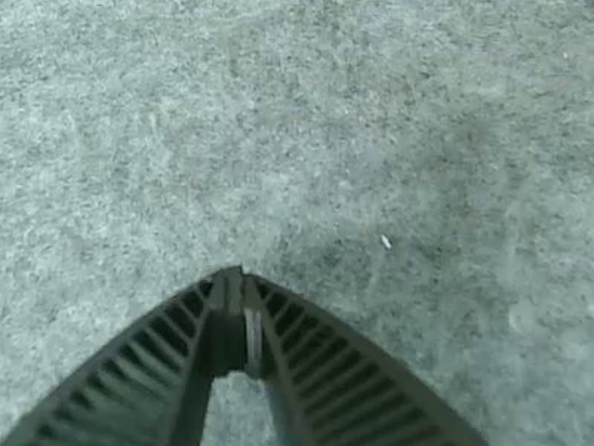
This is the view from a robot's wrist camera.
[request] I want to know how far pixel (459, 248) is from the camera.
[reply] 7.1 in
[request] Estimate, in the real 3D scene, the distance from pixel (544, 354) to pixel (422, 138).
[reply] 2.6 in
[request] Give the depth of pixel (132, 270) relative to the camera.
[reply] 7.0 in
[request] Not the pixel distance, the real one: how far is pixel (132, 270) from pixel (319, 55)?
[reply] 3.3 in
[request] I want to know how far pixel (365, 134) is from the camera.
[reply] 7.6 in
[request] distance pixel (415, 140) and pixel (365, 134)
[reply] 0.6 in
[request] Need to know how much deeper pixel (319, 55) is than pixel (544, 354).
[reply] 1.2 in
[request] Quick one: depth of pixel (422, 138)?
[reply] 7.6 in
